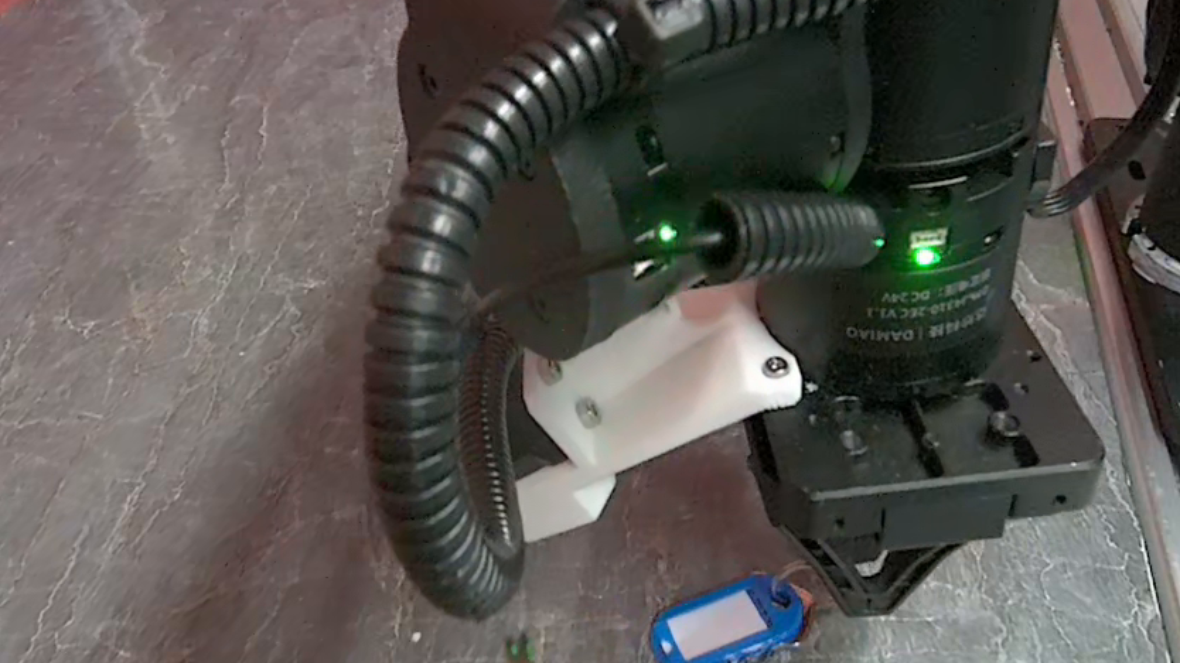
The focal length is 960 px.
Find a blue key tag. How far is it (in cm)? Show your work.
Location: (722, 628)
Endpoints: (653, 654), (801, 600)
Apparent size = sqrt((801 - 653)^2 + (654 - 600)^2) = 158 px
Actual size: about 5.0 cm
Distance from the camera = focal length * actual size / apparent size = 960 * 5.0 / 158 = 30.4 cm
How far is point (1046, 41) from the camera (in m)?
0.169
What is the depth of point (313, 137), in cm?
54.6
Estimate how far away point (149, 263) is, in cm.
47.0
